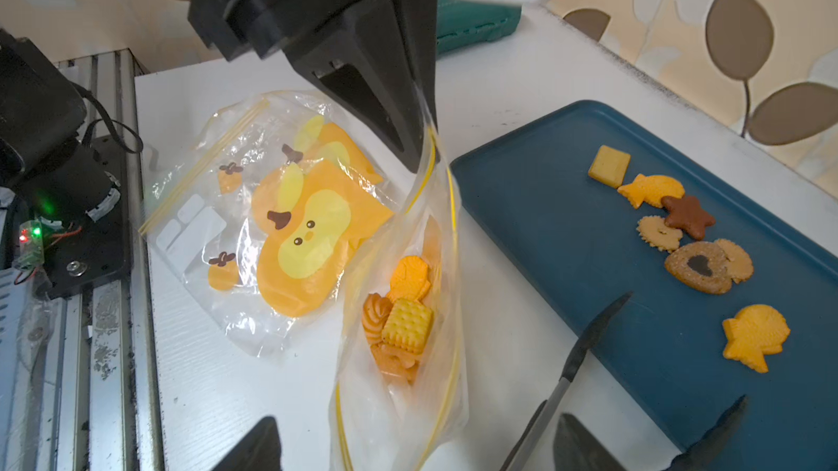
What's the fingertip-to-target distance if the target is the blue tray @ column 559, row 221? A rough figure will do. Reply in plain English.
My estimate: 13 in.

